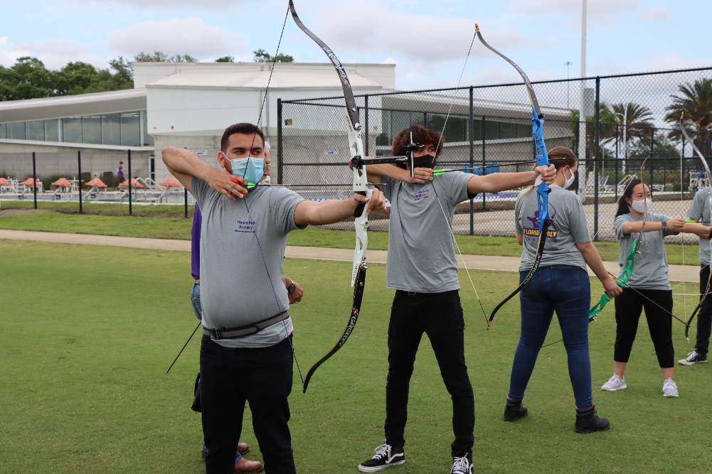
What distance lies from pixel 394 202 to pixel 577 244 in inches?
52.4

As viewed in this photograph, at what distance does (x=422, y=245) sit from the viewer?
178 inches

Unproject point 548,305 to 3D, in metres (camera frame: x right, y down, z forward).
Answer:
(1.29, 0.46, 5.35)

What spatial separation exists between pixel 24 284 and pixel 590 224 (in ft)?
40.3

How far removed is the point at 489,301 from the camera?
414 inches

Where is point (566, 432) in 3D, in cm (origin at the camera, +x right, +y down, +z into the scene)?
(138, 128, 522)

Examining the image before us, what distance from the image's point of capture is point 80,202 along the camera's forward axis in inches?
1070

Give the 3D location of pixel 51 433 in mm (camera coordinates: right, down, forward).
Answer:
(-2002, 1291, 5242)

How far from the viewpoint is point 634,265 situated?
6191mm

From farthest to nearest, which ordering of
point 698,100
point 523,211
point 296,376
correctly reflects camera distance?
point 698,100 > point 296,376 > point 523,211

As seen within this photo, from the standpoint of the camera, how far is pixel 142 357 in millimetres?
7387

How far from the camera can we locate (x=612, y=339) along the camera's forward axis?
826 cm

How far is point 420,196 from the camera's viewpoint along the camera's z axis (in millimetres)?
4582

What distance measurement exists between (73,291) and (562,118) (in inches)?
804

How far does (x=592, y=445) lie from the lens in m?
4.96

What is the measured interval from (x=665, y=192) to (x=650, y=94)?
3.88m

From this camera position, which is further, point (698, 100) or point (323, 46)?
point (698, 100)

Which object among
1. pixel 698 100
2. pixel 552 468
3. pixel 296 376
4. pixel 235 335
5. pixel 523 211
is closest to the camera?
pixel 235 335

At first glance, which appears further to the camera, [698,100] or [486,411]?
[698,100]

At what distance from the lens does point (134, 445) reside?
16.5ft

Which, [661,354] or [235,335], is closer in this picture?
[235,335]

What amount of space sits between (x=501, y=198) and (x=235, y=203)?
14.5 metres

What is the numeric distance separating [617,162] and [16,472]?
14092mm
